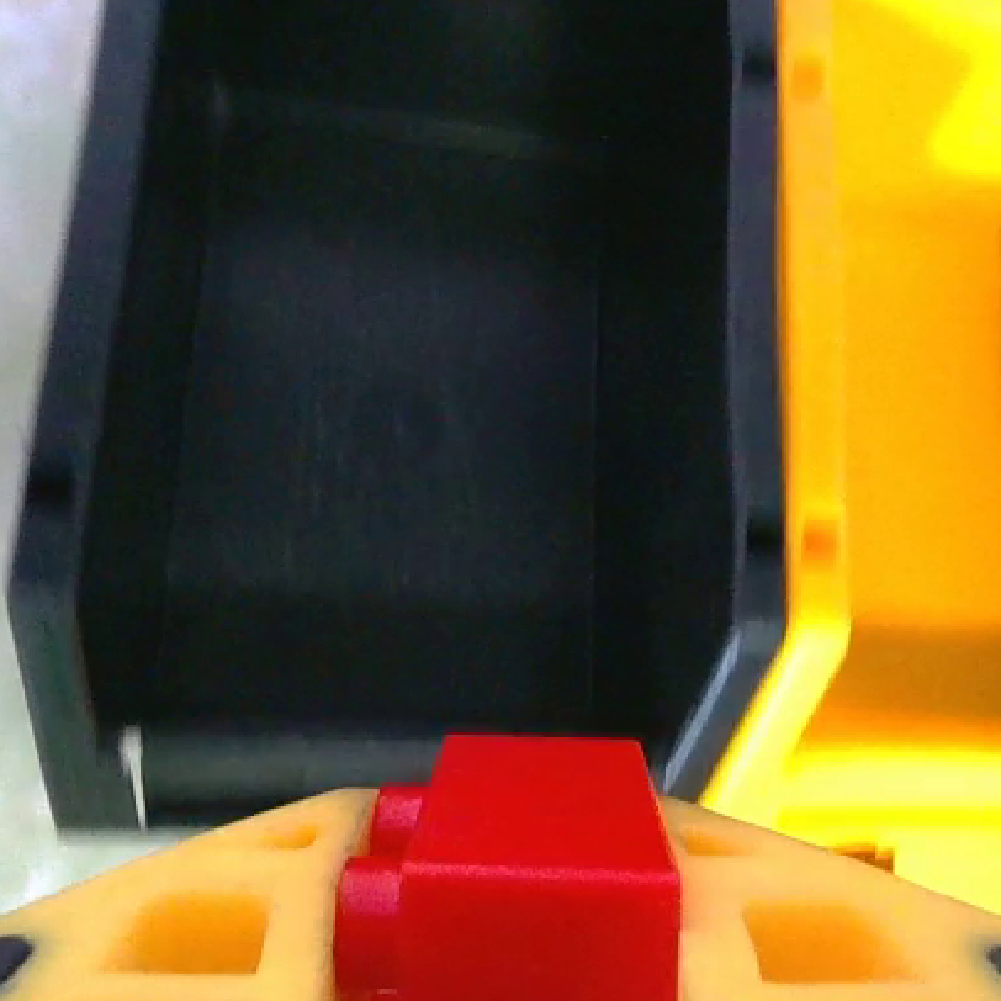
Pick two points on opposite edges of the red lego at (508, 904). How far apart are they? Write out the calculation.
Physical span ≈ 2.4 cm
Opposite edges: (339, 904), (679, 904)
Span in the image = 679 − 339 = 340 px
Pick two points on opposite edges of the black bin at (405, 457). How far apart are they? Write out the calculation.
Physical span ≈ 11.9 cm
Opposite edges: (48, 358), (773, 346)
Span in the image = √((773 − 48)² + (358 − 346)²) = 725 px
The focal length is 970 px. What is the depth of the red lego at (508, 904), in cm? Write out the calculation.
Depth = focal length × physical span ÷ span in the image = 970 × 2.4 ÷ 340 = 6.8 cm
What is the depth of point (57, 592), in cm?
13.9
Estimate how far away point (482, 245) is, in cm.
24.5
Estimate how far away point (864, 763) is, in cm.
19.3
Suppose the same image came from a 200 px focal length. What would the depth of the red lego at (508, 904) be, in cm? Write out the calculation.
Depth = focal length × physical span ÷ span in the image = 200 × 2.4 ÷ 340 = 1.4 cm
